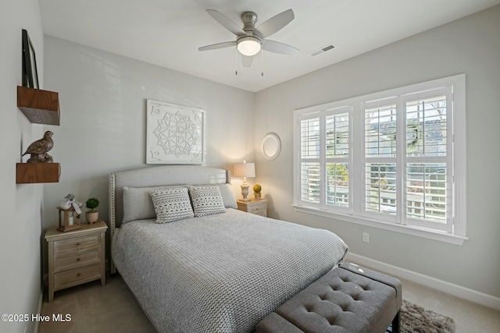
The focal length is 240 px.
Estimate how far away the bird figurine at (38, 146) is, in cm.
136.7
